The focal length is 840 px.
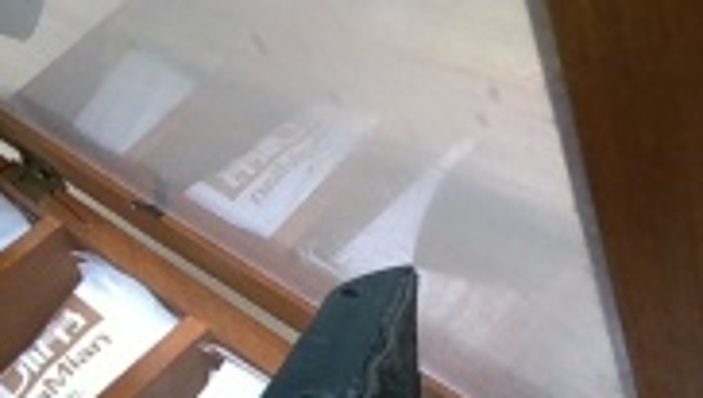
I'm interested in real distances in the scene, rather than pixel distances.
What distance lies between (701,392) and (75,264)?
0.623 feet

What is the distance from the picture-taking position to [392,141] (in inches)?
3.43

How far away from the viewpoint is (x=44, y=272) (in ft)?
0.756

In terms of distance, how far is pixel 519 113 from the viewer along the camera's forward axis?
0.220ft

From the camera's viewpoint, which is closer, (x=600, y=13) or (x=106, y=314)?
(x=600, y=13)

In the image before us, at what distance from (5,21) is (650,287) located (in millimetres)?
163

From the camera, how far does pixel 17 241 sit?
0.232m

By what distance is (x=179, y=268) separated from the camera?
205mm

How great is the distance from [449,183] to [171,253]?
140mm

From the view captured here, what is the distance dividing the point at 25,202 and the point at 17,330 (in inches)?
1.47

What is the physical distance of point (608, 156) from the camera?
5.9 centimetres

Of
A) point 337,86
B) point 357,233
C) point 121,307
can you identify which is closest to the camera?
point 337,86

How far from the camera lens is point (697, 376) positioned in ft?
0.234

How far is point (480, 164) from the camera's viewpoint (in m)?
0.077

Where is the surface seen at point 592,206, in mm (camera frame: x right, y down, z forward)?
(20, 1, 67)

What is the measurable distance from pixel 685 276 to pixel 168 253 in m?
0.169

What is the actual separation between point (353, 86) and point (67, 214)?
0.164 metres

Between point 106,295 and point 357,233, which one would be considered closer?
point 357,233

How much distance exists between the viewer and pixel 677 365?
0.072m

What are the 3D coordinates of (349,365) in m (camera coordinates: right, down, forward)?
(0.000, 0.016, 0.079)

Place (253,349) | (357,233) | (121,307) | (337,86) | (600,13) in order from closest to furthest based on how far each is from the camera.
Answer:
(600,13), (337,86), (357,233), (253,349), (121,307)

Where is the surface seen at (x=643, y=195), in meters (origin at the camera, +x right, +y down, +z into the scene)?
(0.021, 0.000, 0.059)
